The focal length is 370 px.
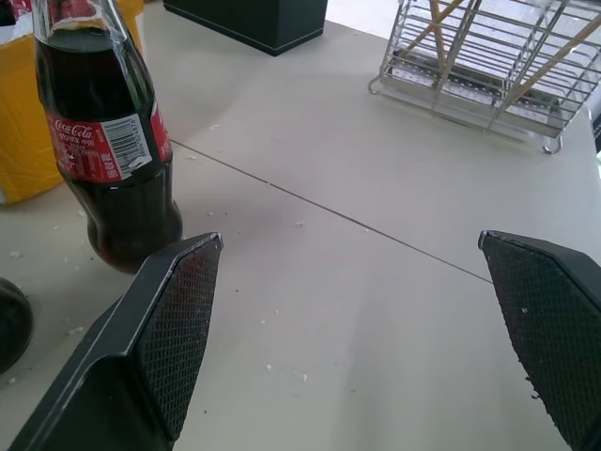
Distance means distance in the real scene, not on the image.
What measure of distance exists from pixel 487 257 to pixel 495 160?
1.251 feet

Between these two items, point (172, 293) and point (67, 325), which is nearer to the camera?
point (172, 293)

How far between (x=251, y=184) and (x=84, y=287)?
0.151 m

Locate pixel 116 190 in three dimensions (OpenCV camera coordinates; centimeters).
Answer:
(-9.4, -1.8, 19.3)

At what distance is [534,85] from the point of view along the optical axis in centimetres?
44.3

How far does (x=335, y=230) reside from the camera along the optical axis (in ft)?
0.988

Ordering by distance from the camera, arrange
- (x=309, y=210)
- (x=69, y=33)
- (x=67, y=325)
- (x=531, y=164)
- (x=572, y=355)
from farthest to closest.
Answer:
(x=531, y=164) → (x=309, y=210) → (x=67, y=325) → (x=69, y=33) → (x=572, y=355)

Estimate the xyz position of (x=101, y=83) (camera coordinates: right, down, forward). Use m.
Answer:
(-0.087, -0.063, 0.164)

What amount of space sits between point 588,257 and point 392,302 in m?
0.192

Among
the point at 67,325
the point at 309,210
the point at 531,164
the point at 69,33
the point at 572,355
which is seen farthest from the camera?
the point at 531,164

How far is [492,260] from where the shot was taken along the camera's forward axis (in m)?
0.096

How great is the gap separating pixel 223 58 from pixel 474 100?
32.0 cm

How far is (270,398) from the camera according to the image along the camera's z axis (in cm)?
20.3

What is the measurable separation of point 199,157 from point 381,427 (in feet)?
0.845

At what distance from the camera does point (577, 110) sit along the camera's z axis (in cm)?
45.7

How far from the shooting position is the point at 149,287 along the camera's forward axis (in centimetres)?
6.8

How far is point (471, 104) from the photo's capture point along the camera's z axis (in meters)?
0.448

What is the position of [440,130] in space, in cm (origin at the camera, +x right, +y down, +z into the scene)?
(17.8, -11.7, 45.3)

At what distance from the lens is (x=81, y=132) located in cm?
17.0

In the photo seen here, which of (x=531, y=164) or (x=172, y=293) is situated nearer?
(x=172, y=293)

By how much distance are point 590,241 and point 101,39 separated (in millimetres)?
420

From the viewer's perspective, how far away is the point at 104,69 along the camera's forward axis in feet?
0.533

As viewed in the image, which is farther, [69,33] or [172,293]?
[69,33]
